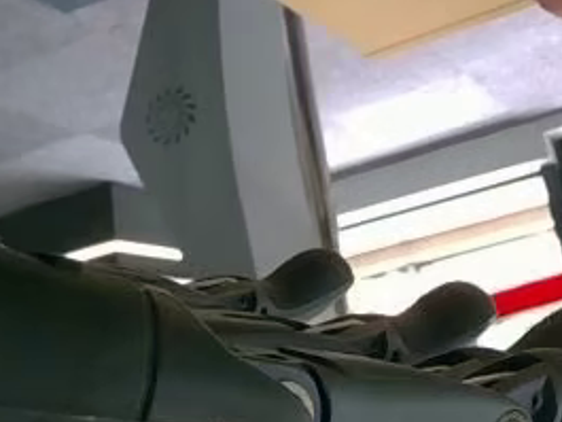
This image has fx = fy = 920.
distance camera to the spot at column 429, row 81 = 286 cm
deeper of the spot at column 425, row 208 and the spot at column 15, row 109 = the spot at column 425, row 208
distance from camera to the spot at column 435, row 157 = 357 cm
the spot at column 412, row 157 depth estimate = 362 cm
